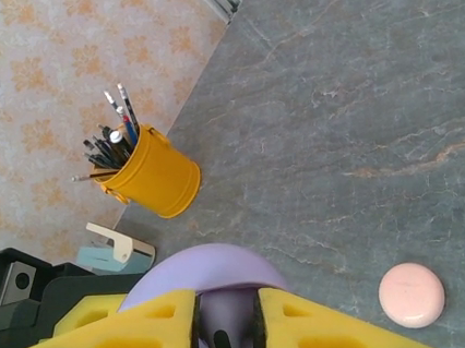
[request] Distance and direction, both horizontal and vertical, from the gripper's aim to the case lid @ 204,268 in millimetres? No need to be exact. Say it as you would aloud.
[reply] left by six millimetres / up by six millimetres
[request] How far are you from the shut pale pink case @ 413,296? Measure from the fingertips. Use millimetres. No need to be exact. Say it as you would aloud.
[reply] two hundred eighty-four millimetres
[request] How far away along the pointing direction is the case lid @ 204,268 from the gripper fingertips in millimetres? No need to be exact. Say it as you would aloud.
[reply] six millimetres
